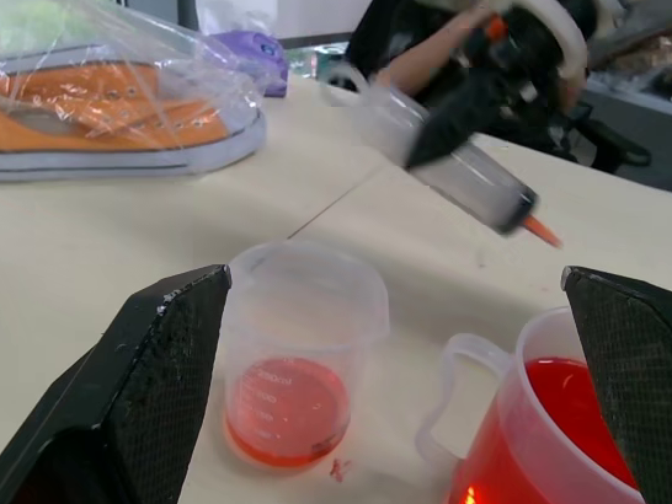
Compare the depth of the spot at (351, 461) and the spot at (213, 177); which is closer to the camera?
The spot at (351, 461)
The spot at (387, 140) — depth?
About 0.264 metres
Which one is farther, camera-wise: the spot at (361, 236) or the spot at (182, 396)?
The spot at (361, 236)
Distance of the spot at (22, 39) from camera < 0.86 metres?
Yes
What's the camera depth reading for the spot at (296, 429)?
About 0.230 metres
